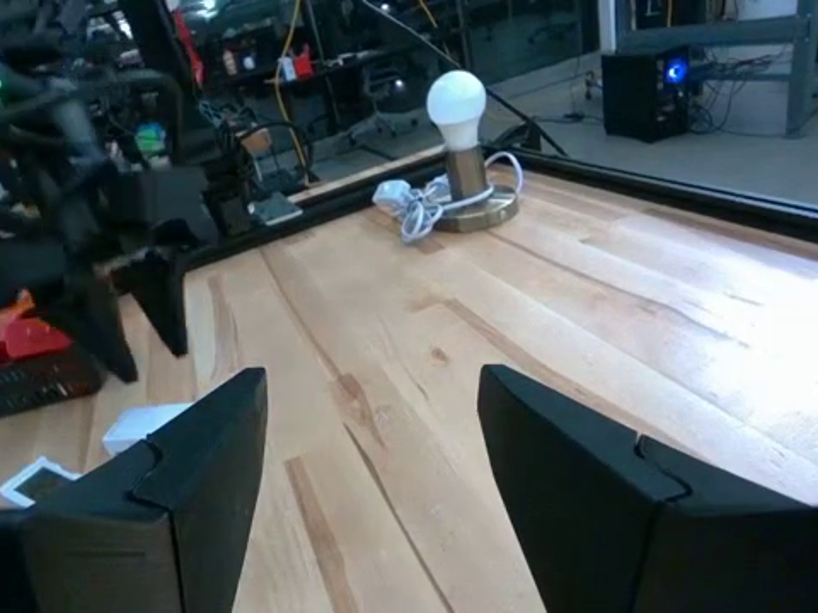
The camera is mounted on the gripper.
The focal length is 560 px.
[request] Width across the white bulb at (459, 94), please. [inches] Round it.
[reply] ~2 inches
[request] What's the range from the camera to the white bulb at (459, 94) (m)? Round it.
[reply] ~0.57 meters
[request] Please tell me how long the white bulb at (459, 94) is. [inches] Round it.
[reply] ~3 inches
